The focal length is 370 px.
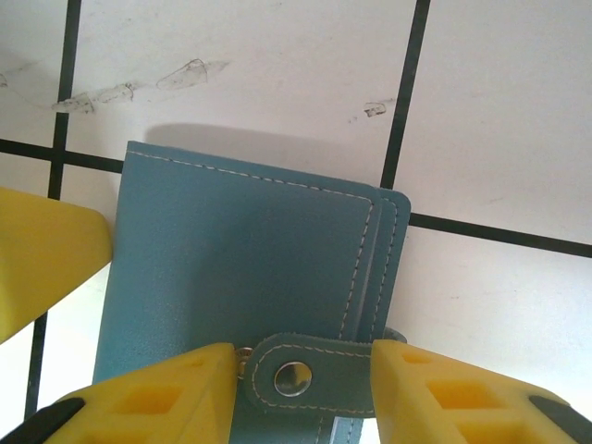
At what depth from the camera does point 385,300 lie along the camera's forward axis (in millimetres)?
104

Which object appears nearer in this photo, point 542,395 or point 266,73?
point 542,395

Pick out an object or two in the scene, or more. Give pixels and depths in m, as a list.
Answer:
- card holder [250, 249]: 0.099 m

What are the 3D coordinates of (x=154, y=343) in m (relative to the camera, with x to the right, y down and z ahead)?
(-0.040, 0.033, 0.102)

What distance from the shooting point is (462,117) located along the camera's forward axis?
0.11 metres

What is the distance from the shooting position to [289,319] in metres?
0.10

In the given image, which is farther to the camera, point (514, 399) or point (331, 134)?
point (331, 134)

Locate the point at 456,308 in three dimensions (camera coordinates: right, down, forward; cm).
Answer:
(5.1, 2.6, 11.5)

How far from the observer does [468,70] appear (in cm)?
10.7

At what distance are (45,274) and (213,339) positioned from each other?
45 mm

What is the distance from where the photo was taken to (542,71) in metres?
0.11

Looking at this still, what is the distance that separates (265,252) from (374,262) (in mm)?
30

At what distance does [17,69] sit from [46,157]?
0.03 metres

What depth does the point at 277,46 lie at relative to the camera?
10.6 cm

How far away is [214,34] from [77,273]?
0.08 meters

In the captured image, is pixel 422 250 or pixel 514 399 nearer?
pixel 514 399

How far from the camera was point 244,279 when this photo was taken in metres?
0.10

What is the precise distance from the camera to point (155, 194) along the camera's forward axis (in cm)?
9.8
